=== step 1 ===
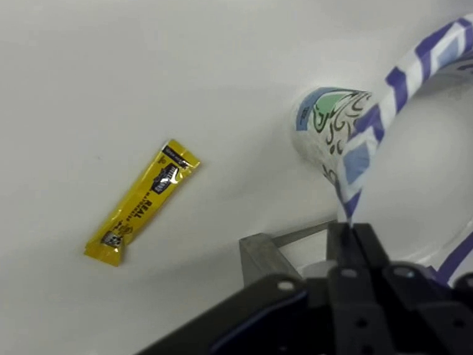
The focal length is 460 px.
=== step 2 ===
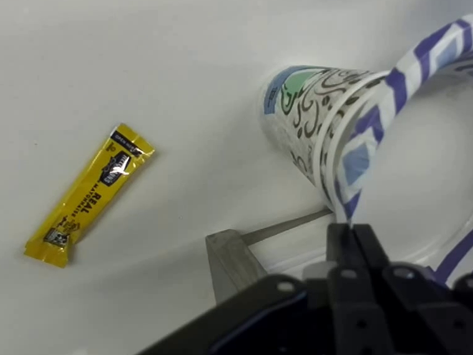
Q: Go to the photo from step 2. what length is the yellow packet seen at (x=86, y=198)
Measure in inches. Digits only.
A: 4.3
